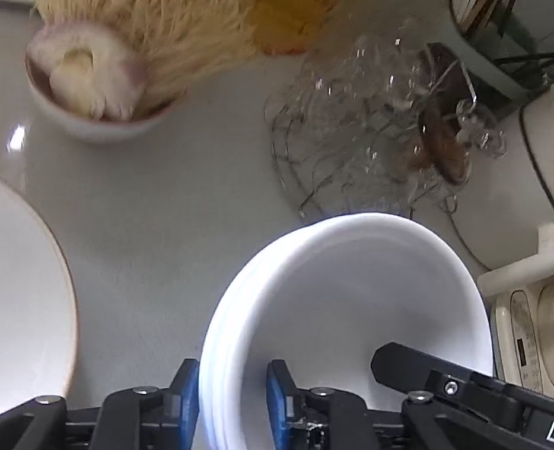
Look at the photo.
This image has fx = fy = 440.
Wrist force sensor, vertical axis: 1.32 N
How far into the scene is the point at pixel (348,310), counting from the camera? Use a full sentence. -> The z-distance from the camera to the point at pixel (348,310) is 0.178 metres.
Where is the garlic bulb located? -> The garlic bulb is in a small bowl on the counter.
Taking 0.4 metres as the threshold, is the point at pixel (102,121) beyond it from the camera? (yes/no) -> No
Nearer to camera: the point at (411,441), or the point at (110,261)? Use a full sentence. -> Between the point at (411,441) and the point at (110,261), the one that comes first in depth is the point at (411,441).
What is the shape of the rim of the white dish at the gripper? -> Round
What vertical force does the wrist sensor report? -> 1.32 N
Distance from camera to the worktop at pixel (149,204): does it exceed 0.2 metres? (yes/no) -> Yes
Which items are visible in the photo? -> White dishes, a garlic bulb, a wire rack, a gripper
